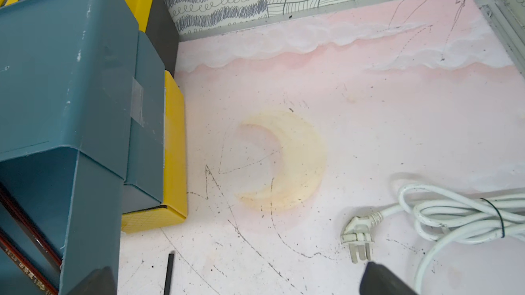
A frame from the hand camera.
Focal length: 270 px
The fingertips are ten inches off the table.
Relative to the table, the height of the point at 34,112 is nine inches.
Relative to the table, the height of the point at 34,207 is six inches.
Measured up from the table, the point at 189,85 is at zero inches.
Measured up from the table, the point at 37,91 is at nine inches.
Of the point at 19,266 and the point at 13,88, the point at 19,266 is lower.
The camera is fourteen inches above the table.
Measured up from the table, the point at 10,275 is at six inches.
